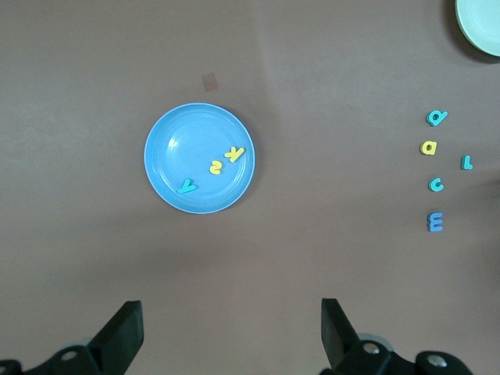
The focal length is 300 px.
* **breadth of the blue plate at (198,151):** 19.6 centimeters
